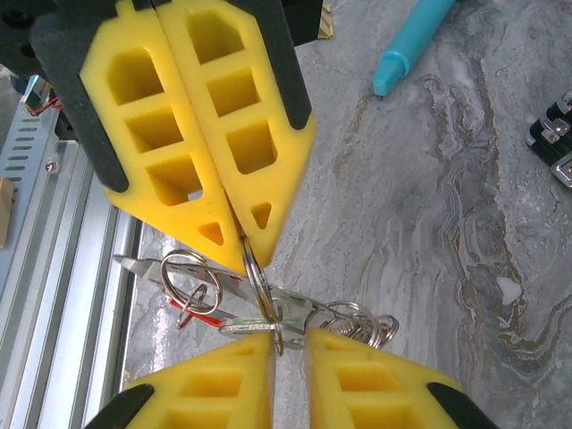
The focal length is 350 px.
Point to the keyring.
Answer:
(256, 273)

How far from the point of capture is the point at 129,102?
0.08 meters

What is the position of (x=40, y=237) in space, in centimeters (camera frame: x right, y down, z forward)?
(-20.4, 1.9, 28.6)

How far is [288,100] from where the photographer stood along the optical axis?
7.9cm

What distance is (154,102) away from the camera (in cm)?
7.5

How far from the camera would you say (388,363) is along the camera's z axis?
0.232 ft

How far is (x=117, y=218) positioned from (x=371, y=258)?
8.47 inches

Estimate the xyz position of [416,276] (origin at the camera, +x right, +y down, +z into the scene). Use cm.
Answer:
(10.2, 4.9, 27.4)

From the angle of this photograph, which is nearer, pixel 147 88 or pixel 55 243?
pixel 147 88

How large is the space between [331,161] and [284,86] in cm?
24.3

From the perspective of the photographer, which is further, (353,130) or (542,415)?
(353,130)

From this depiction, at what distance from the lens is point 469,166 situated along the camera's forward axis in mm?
316

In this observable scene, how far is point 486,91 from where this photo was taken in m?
0.35

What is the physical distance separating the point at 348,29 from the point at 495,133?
19.3cm

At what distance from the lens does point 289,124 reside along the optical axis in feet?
0.26

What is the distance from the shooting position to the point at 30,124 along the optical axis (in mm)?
332

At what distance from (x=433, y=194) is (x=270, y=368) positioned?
0.27 m

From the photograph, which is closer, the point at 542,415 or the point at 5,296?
the point at 542,415
